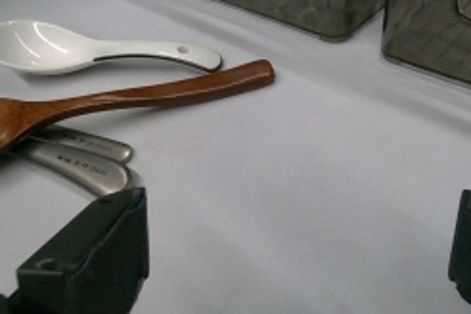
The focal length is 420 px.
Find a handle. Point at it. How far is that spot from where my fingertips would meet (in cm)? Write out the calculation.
Where the fingertips would meet: at (290, 211), depth ≈ 11.2 cm
Handle: at (247, 77), depth ≈ 20.5 cm
Forward = object depth - fingertip depth = 20.5 - 11.2 = 9.3 cm
Right of the fingertips ≈ -1.4 cm
Down from the fingertips ≈ -5.9 cm
Total distance = sqrt(forward^2 + right^2 + down^2) = sqrt(9.3^2 + (-1.4)^2 + (-5.9)^2) = 11.1 cm
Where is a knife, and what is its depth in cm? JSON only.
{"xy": [90, 169], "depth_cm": 17.9}
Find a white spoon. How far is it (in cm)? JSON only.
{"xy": [33, 46], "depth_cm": 24.0}
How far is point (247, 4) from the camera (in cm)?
25.2
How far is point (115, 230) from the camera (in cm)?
8.0
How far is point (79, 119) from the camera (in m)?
0.21
